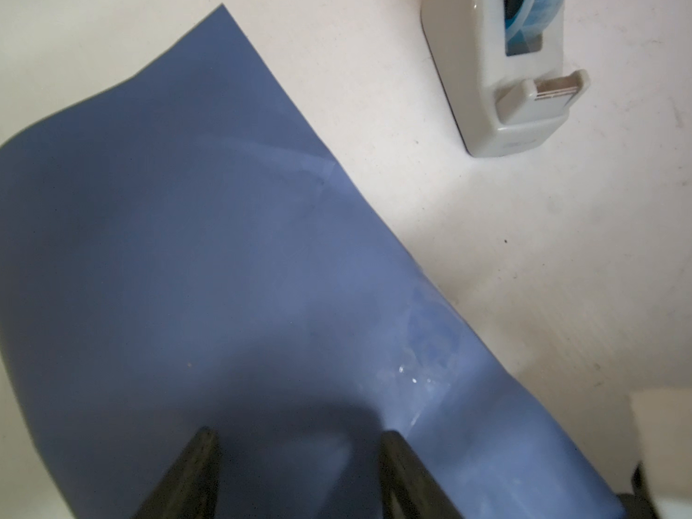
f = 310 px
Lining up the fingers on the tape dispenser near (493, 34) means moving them 107 mm to the right and 120 mm up.
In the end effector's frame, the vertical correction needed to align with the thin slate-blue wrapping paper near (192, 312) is 31 mm up.
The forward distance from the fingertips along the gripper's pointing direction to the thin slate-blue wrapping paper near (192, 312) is 25 mm.
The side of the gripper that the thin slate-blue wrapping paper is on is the left.
